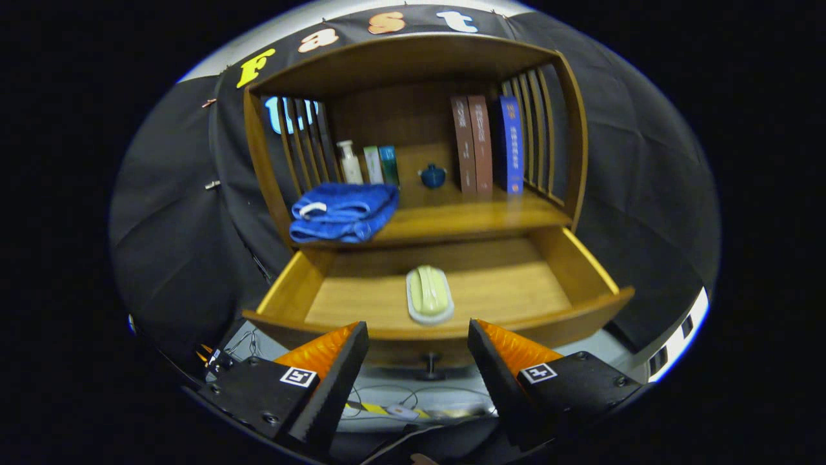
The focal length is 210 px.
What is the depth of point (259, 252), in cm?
116.9
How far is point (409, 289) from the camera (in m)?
0.376
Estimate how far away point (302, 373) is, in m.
0.061
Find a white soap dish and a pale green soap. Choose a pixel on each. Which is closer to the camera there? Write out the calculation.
White soap dish: at (428, 318), depth ≈ 31.4 cm
Pale green soap: at (430, 290), depth ≈ 34.6 cm
Depths: 31.4 < 34.6
Answer: white soap dish
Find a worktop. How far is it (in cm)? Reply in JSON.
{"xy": [465, 216], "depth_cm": 37.3}
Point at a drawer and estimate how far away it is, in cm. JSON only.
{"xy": [584, 271], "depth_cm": 24.9}
